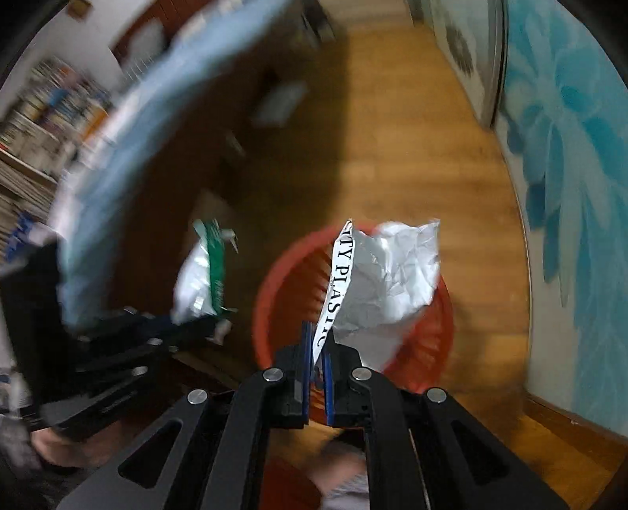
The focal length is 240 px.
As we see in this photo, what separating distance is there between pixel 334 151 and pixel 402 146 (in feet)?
0.675

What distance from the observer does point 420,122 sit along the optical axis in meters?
0.610

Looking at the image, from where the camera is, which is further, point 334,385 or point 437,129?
point 437,129

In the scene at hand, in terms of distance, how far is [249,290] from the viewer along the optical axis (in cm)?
65.0

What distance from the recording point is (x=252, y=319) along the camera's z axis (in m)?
0.619

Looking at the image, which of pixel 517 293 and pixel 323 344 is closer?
pixel 323 344

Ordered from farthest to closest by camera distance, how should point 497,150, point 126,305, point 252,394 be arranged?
point 497,150
point 126,305
point 252,394

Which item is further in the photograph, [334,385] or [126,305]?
[126,305]

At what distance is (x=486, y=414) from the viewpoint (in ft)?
1.114

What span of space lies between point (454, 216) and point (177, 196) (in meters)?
0.590

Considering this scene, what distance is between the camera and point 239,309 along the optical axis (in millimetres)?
645

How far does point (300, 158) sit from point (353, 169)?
188 millimetres

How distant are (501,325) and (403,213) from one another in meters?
0.349

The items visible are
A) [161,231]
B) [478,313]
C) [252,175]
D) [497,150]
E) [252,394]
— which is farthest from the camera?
[252,175]

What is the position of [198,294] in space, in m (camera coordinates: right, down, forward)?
(-0.093, 0.031, 0.179)

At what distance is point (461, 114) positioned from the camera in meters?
0.567

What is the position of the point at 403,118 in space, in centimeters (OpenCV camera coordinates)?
(27.8, -42.9, 63.6)

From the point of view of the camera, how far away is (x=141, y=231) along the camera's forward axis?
0.313m

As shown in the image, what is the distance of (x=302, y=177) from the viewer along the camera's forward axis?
0.701 m

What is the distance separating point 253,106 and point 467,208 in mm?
980

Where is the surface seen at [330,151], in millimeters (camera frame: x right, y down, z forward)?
(51, -317, 695)

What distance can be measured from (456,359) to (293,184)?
2.072ft

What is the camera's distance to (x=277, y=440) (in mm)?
489
